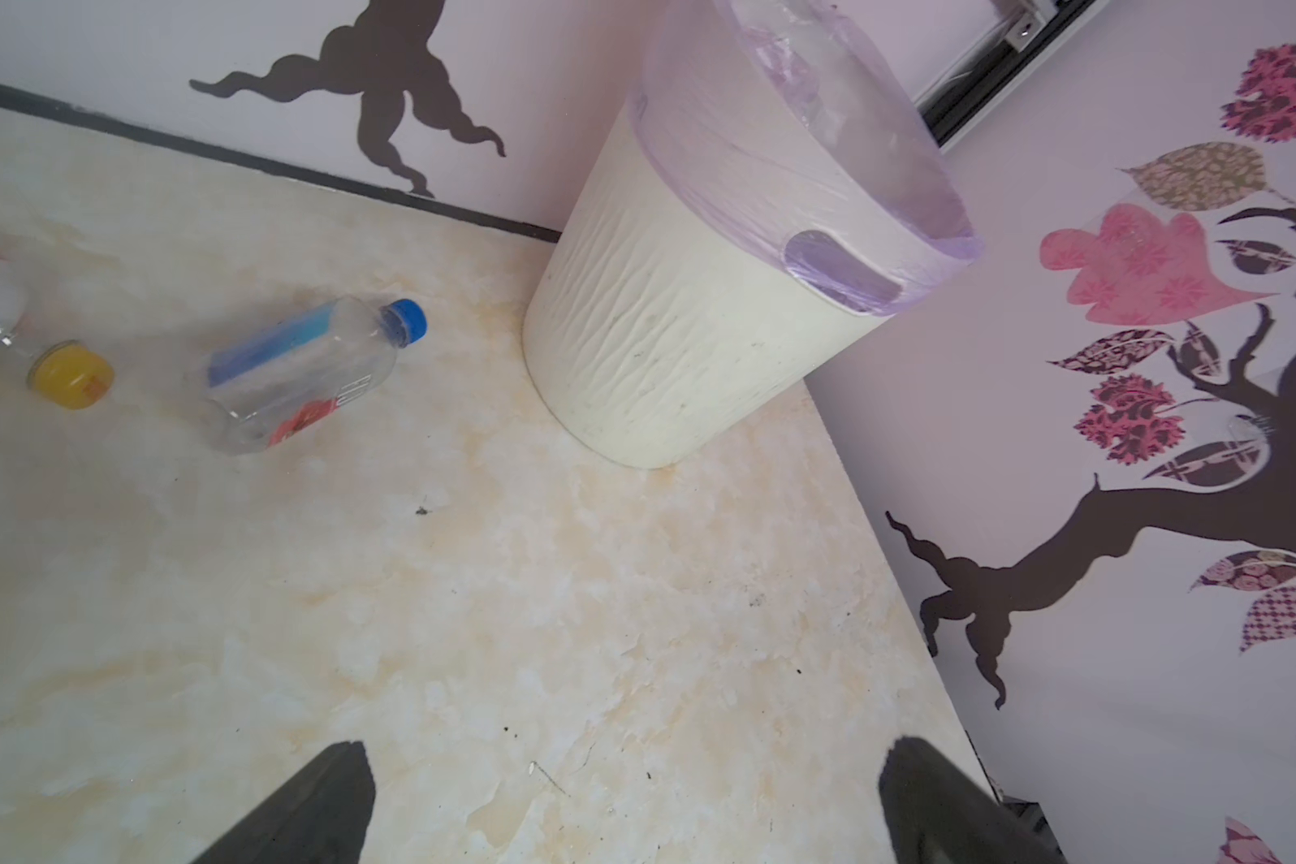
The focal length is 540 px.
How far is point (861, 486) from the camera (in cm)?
80.8
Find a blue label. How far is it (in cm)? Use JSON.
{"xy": [308, 326], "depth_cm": 37.5}
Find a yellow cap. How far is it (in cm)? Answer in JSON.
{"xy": [70, 373], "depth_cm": 28.0}
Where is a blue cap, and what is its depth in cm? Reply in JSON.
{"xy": [405, 309], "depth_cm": 41.3}
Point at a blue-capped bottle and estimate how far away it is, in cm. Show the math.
Position in the image: (275, 383)
Edge pixels: (293, 317), (335, 410)
Size in pixels = √((335 − 293)² + (410 − 317)²) = 102 px
Actual size ≈ 6.5 cm
Depth = focal length × actual size ÷ size in pixels = 540 × 6.5 ÷ 102 = 34.4 cm
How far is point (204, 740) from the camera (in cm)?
28.0
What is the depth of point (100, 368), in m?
0.29
